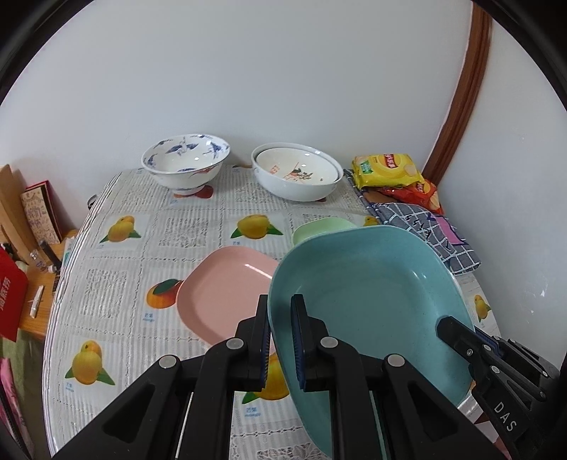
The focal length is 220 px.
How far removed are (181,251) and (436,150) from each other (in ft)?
2.673

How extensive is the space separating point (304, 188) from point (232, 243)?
0.161m

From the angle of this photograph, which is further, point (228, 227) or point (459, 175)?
point (459, 175)

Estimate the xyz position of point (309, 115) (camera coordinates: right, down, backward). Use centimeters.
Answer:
(7.3, -32.2, -46.5)

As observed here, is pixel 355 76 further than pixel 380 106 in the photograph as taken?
No

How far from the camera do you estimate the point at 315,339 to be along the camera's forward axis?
82mm

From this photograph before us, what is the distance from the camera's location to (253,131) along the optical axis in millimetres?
471

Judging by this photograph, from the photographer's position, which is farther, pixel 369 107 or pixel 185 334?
pixel 369 107

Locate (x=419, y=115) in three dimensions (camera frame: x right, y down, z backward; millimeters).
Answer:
(426, -403, -477)

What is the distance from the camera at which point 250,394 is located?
0.203 m

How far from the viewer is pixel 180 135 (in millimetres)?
415

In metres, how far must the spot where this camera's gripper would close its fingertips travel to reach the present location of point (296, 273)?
0.022

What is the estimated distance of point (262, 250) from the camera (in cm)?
34.5

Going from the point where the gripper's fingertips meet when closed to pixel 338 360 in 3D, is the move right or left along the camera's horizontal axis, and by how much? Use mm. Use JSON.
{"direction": "right", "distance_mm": 21}

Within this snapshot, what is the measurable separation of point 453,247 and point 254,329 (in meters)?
0.529

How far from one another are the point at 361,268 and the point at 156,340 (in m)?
0.245

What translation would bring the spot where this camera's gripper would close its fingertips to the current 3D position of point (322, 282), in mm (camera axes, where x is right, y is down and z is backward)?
(29, -10, -16)

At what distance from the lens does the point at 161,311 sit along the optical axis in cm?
24.6

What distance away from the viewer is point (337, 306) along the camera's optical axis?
0.464 feet

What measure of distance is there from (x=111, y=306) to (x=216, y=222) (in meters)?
0.225

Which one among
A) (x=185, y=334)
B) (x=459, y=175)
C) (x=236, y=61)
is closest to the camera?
(x=185, y=334)

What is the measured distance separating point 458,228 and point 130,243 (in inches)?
34.97

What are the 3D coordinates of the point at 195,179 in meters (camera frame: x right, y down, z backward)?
(-0.150, -0.118, -0.351)

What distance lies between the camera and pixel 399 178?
0.463 m

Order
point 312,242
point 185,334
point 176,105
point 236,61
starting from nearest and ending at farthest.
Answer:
point 312,242, point 185,334, point 236,61, point 176,105

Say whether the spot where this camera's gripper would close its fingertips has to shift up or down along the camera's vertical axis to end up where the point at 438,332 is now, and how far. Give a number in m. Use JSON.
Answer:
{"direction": "down", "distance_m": 0.031}

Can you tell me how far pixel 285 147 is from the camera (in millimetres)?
496
